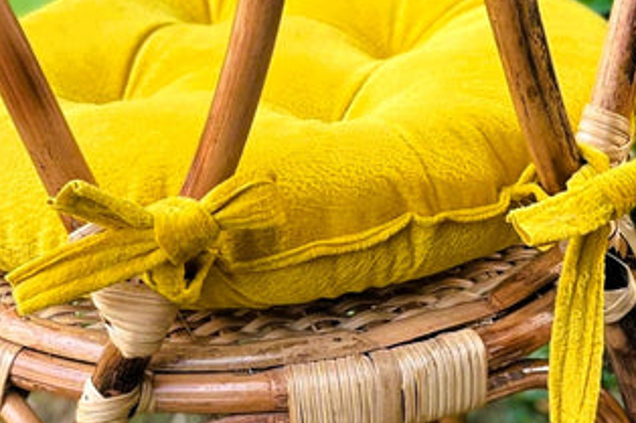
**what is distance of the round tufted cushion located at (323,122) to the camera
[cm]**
108.1 cm

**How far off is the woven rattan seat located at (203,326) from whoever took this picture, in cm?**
102.6 cm

